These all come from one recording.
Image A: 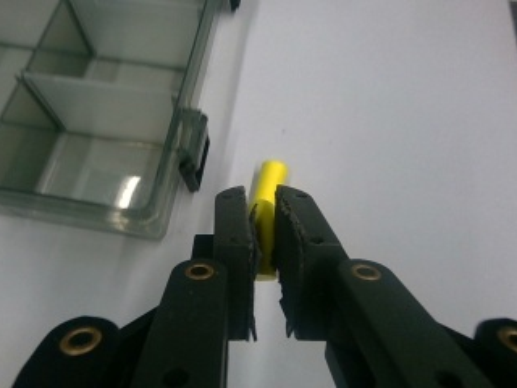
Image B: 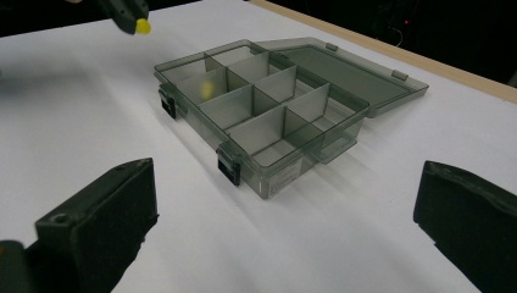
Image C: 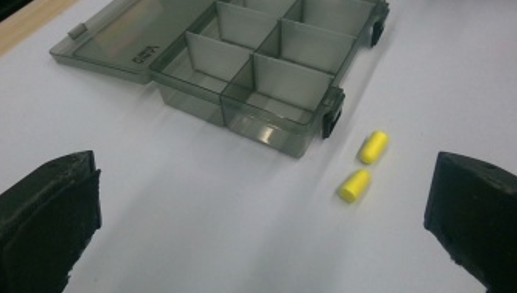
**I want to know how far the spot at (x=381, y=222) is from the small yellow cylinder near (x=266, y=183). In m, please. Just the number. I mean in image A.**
0.058

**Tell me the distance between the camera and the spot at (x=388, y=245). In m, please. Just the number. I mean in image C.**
0.216

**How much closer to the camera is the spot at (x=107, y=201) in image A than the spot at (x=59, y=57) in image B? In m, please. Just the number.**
0.258

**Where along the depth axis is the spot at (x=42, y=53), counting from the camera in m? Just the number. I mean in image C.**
0.330

